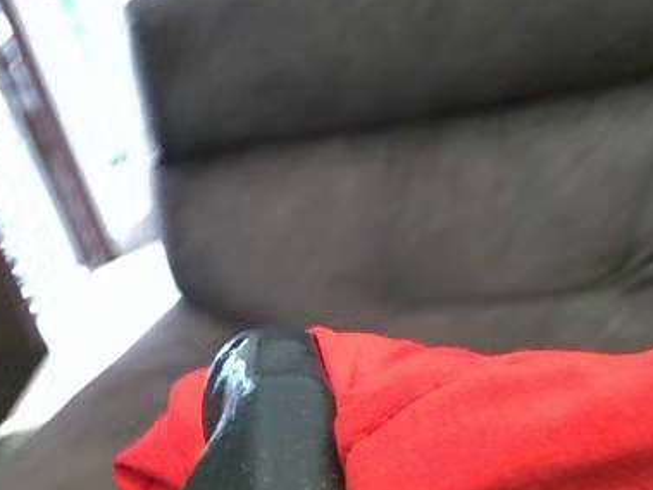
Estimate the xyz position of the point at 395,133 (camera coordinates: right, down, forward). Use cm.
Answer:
(7.3, -11.7, 76.9)

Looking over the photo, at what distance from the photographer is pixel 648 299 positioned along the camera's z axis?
0.678 m

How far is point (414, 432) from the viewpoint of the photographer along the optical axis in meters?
0.062

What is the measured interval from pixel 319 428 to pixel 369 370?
2.1cm

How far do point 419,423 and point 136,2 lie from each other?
2.867ft

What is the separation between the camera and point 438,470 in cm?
5.7

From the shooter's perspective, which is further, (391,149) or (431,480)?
(391,149)

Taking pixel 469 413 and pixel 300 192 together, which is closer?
pixel 469 413

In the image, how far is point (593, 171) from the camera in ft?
2.262

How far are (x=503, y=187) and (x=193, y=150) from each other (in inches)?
14.31

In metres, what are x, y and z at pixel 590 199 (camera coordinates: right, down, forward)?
(0.250, -0.042, 0.688)

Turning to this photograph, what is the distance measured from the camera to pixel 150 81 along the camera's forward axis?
83.9 centimetres

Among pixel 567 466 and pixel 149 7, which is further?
pixel 149 7

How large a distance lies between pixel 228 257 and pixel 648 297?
44.0 cm

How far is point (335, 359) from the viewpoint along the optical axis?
0.089 meters

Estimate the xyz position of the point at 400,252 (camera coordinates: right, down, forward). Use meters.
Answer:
(0.078, 0.010, 0.753)

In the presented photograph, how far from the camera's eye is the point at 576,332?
69.0 cm

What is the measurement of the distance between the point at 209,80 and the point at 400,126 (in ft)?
0.733

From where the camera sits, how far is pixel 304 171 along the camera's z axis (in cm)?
79.7

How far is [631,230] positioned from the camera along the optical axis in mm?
679

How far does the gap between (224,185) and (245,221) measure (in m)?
0.053
